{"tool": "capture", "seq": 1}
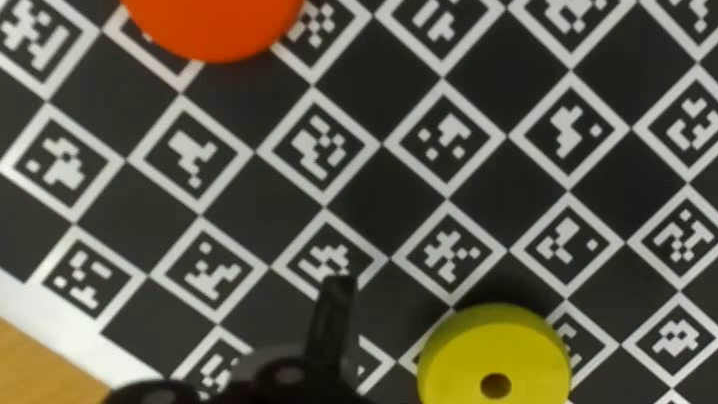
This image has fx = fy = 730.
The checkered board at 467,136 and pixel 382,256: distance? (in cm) 3.5 centimetres.
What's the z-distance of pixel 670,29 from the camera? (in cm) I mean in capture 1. 15.3 centimetres.
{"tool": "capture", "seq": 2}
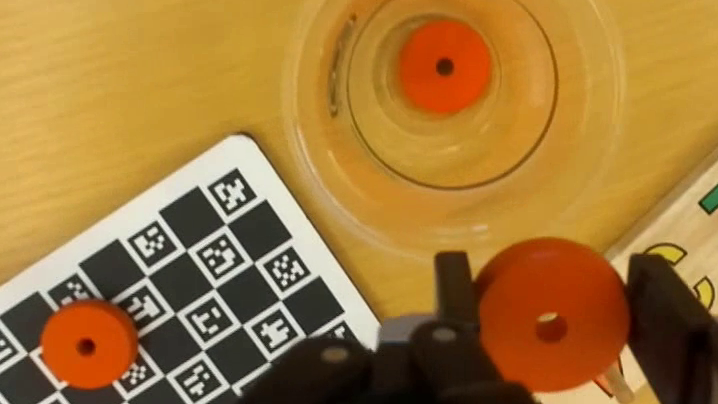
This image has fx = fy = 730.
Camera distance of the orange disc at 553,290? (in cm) 15.9 centimetres.
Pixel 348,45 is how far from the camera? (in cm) 30.3 centimetres.
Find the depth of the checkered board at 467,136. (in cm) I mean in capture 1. 16.2 centimetres.
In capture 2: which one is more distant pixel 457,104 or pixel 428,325 Pixel 457,104.
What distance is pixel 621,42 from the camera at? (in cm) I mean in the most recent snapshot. 29.8 centimetres.
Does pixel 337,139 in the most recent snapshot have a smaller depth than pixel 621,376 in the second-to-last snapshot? No.
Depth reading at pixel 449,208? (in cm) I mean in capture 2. 31.6 centimetres.
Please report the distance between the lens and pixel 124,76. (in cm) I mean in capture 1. 16.0 centimetres.
